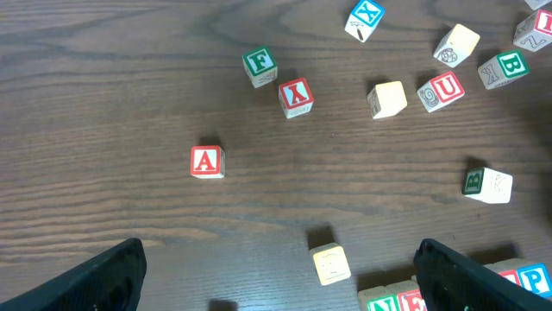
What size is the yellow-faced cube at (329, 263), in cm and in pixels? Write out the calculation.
Physical size ≈ 3.1 cm
Edge pixels: (316, 268), (346, 258)
Size in pixels = √((346 - 316)² + (268 - 258)²) = 32 px
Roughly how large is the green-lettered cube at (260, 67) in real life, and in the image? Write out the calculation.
Physical size ≈ 3.9 cm
Edge pixels: (253, 51), (268, 82)
Size in pixels = √((268 - 253)² + (82 - 51)²) = 34 px
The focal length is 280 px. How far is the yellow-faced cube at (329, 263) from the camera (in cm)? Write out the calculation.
Depth = focal length × physical size / size in pixels = 280 × 3.1 / 32 = 27.1 cm
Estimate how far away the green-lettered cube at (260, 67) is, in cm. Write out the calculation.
Depth = focal length × physical size / size in pixels = 280 × 3.9 / 34 = 32.1 cm
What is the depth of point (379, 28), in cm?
35.5
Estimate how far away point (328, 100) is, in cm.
33.6
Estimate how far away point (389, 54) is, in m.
0.348
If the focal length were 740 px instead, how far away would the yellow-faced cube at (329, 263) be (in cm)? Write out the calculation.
Depth = focal length × physical size / size in pixels = 740 × 3.1 / 32 = 71.7 cm
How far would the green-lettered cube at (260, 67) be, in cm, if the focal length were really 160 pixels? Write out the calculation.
Depth = focal length × physical size / size in pixels = 160 × 3.9 / 34 = 18.4 cm
